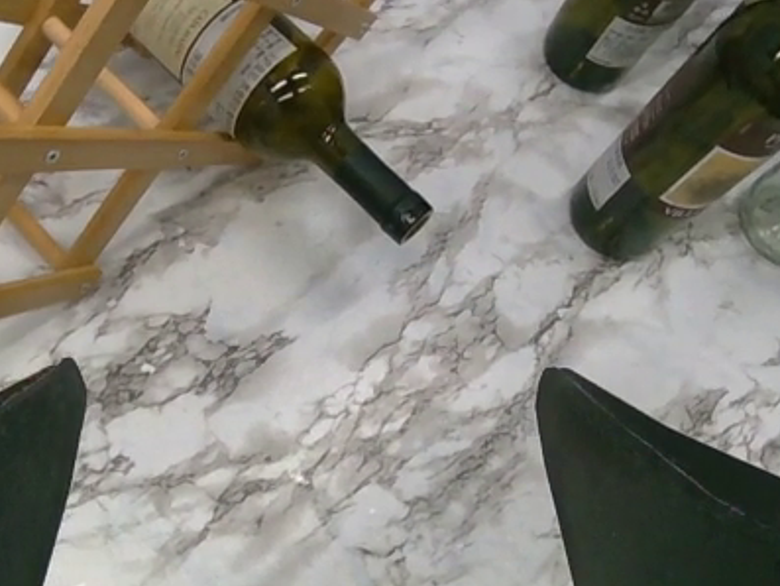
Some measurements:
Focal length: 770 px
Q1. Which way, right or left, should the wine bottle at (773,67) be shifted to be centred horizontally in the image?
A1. left

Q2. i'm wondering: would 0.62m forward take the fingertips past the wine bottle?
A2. yes

